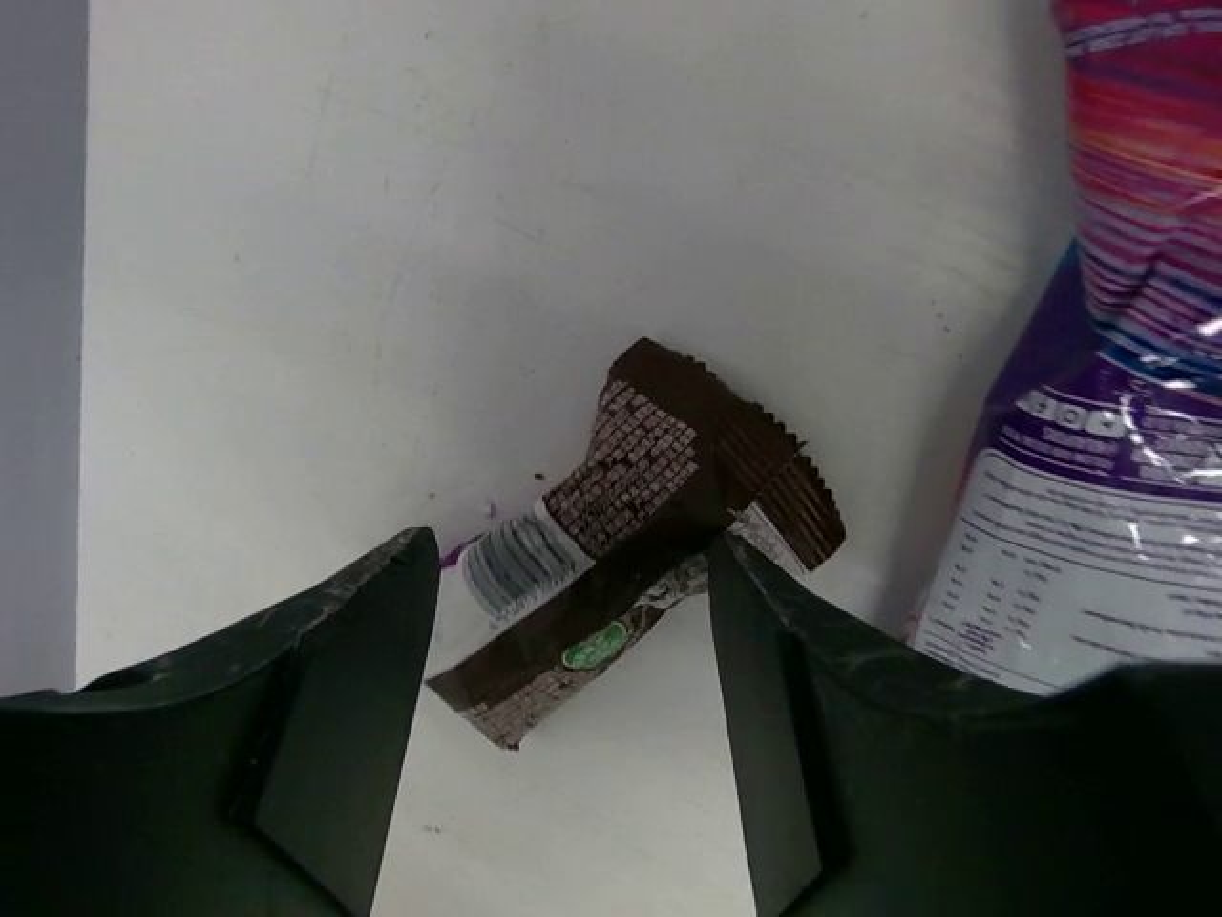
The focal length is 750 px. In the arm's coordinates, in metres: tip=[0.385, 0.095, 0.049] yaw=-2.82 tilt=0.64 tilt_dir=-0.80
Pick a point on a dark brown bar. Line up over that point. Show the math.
Dark brown bar: at (659, 488)
Going straight down, the gripper lands at: (573, 546)
Error right in the image ≈ 0.015 m
Error up in the image ≈ 0.012 m
Image right, in the arm's axes = (cos(yaw), sin(yaw)) = (cos(-2.82), sin(-2.82)) = (-0.949, -0.316)
Image up, in the arm's axes = (-sin(yaw), cos(yaw)) = (0.316, -0.949)
Move = error right × image right + error up × image up = 0.015 × (-0.949, -0.316) + 0.012 × (0.316, -0.949) = (-0.010, -0.016) m
Goal = tip + move = (0.385, 0.095) + (-0.010, -0.016) = (0.375, 0.079) m
Length of the move = √((-0.010)² + (-0.016)²) = 0.019 m
Lined up already (within 0.02 m)? 0.019 < 0.02, so yes
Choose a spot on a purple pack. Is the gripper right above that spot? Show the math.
Purple pack: at (1129, 384)
Going straight down, the gripper lands at: (573, 546)
Error right in the image ≈ 0.088 m
Error up in the image ≈ 0.040 m
Image right, in the arm's axes = (cos(yaw), sin(yaw)) = (cos(-2.82), sin(-2.82)) = (-0.949, -0.316)
Image up, in the arm's axes = (-sin(yaw), cos(yaw)) = (0.316, -0.949)
Move = error right × image right + error up × image up = 0.088 × (-0.949, -0.316) + 0.040 × (0.316, -0.949) = (-0.071, -0.066) m
Goal = tip + move = (0.385, 0.095) + (-0.071, -0.066) = (0.314, 0.029) m
Length of the move = √((-0.071)² + (-0.066)²) = 0.097 m
Lined up (within 0.02 m)? 0.097 ≥ 0.02, so no
